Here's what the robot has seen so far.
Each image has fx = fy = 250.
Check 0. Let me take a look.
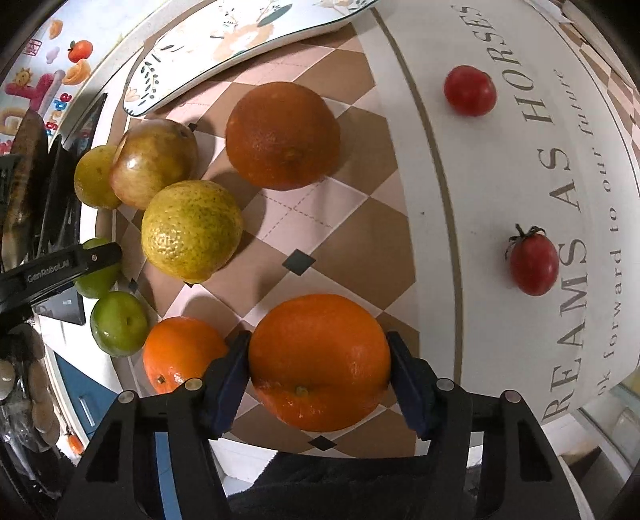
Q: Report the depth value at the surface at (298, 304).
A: 0.093 m or so.
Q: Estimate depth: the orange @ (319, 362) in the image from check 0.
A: About 0.081 m from the camera.
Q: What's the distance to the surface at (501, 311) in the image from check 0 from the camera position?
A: Its depth is about 0.098 m.
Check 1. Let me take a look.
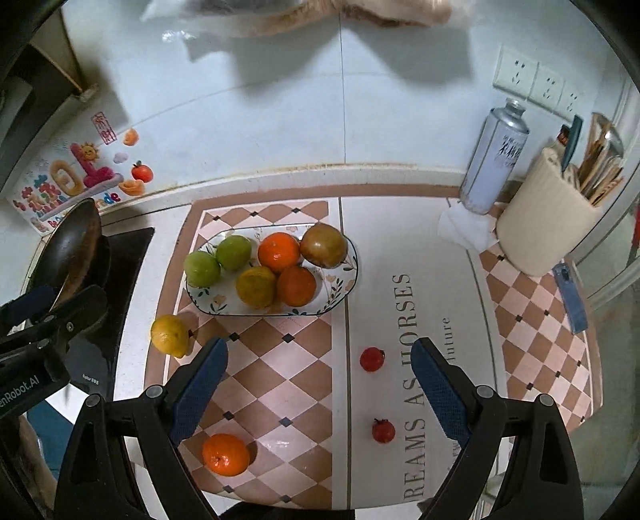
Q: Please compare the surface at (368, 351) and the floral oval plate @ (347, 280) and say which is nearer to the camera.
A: Looks like the surface at (368, 351).
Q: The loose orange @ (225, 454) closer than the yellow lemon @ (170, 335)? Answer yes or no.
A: yes
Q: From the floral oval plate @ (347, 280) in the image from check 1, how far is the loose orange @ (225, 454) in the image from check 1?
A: Somewhere around 0.289 m.
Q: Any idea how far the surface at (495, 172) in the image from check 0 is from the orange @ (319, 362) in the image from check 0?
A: Estimated: 0.123 m.
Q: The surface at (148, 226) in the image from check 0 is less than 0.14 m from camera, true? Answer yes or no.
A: yes
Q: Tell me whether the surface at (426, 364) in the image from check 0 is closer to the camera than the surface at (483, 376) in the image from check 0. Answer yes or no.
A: yes
